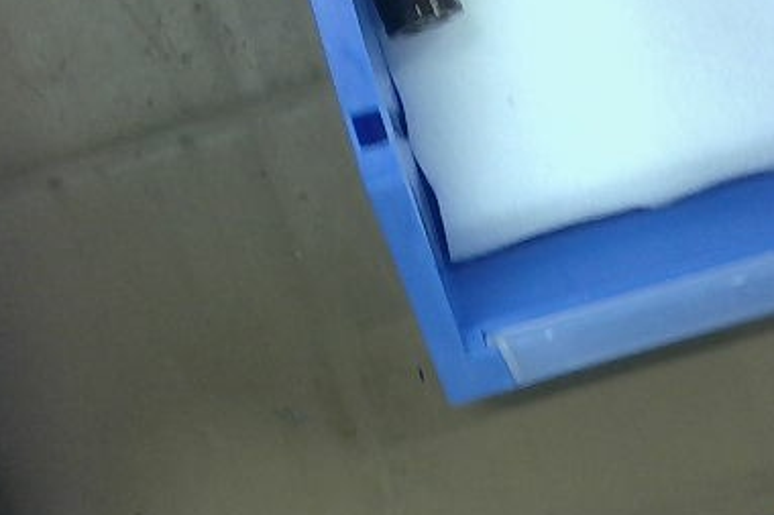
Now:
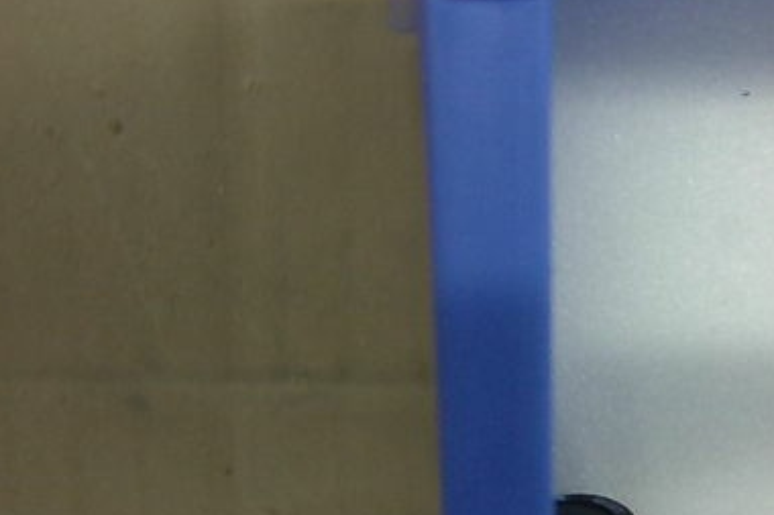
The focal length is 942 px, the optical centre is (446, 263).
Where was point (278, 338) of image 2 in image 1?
[262, 63]
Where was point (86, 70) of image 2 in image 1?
out of view
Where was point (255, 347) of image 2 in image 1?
[249, 74]
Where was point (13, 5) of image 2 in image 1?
out of view
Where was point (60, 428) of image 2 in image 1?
[140, 175]
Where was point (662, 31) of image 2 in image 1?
out of view
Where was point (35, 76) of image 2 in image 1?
out of view
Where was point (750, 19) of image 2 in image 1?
out of view
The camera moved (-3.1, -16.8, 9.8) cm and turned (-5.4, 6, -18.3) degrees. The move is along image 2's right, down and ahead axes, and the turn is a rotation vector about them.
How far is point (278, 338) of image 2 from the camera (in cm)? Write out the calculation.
Same point in image 1: (262, 63)
Lens distortion: small
Without the rotation = (262, 63) rotated by (5.4, -6, 18.3) degrees = (243, -103)
Disparity in y = -103 − 338 = -441 px
Pixels from centre = -103 − 263 = -366 px
Depth = (focal length × move down − pixels from centre × move ahead) ÷ disparity = (942 × (-16.8) − (-366) × 9.8) ÷ (-441) = (-15825.6 − (-3586.8)) ÷ (-441) = -12238.8 ÷ (-441) = 27.8 cm
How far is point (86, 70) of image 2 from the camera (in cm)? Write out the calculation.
Same point in image 1: out of view, so can't triangulate
Depth ≈ 25.5 cm
